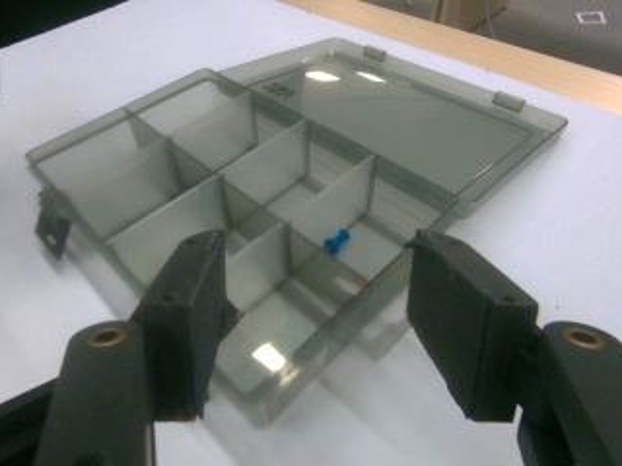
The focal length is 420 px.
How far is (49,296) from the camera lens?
213mm

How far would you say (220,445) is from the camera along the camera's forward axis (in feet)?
0.547

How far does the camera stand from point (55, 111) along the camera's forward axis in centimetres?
32.7

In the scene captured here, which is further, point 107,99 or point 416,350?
point 107,99

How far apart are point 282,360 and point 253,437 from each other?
34mm

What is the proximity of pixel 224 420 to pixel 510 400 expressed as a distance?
0.426ft

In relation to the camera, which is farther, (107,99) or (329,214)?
(107,99)

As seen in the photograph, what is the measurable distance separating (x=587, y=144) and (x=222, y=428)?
10.95 inches

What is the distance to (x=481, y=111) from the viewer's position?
30.3cm

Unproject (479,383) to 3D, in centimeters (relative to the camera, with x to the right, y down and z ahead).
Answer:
(2.8, 2.6, 7.4)

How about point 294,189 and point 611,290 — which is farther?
point 294,189

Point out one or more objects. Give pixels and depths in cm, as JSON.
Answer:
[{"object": "small blue pin", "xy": [339, 239], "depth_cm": 22.5}]

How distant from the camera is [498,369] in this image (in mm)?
73

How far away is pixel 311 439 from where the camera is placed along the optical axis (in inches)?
6.61

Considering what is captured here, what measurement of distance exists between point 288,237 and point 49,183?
0.131 m

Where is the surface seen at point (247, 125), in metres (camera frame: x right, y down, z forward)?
(-0.041, -0.070, 0.272)

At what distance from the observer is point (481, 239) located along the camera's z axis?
0.234m

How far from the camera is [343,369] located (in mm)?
187
